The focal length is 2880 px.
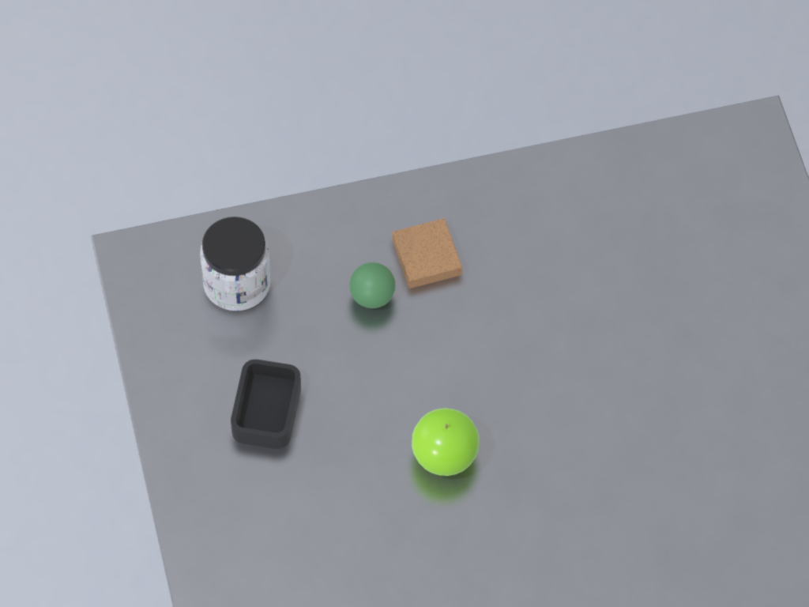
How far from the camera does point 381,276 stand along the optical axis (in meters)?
3.523

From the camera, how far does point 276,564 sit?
3.398m

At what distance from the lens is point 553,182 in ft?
11.989

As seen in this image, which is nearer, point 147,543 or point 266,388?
point 266,388

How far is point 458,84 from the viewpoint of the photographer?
473.9cm

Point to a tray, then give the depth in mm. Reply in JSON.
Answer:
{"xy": [265, 404], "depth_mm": 3496}

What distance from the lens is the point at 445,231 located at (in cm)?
359.4

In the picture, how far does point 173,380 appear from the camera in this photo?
3.513 metres

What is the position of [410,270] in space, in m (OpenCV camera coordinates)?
(0.007, -0.041, 3.567)

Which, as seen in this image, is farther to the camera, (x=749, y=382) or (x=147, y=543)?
(x=147, y=543)

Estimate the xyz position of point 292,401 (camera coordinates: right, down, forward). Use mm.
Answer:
(-134, 117, 3466)

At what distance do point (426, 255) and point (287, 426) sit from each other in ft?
0.967

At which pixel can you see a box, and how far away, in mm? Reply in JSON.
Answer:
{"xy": [427, 253], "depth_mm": 3579}

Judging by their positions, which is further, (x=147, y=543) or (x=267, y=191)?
(x=267, y=191)

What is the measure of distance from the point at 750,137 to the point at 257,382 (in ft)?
2.351

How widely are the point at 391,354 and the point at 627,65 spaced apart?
1.364 m

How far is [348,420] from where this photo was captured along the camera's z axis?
3489 mm

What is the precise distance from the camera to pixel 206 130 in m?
4.692

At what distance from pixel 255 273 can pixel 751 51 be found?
1.537m
